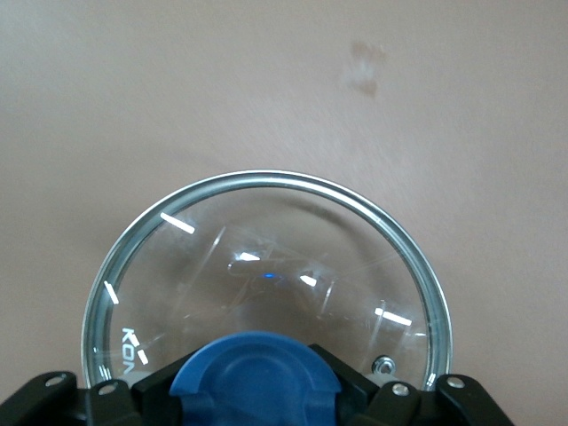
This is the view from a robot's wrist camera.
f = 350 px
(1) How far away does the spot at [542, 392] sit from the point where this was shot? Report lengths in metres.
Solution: 0.216 metres
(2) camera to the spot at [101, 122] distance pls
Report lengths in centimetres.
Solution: 21.9 centimetres
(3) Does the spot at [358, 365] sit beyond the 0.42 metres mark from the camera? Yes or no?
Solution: no
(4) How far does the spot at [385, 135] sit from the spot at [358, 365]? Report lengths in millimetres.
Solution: 141 millimetres
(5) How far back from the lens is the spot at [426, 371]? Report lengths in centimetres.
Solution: 17.9 centimetres
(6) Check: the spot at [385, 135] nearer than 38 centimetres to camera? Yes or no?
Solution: yes
